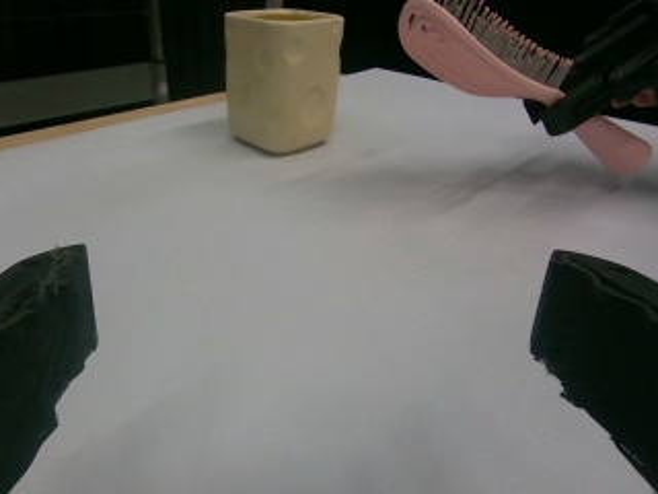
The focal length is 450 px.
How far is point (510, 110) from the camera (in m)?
0.548
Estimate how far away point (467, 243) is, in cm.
28.8
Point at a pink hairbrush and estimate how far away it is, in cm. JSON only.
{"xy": [463, 44], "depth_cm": 27.9}
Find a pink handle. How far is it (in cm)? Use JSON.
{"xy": [622, 149], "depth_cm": 33.1}
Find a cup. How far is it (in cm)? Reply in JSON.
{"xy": [282, 40], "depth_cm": 34.4}
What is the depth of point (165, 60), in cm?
192.2
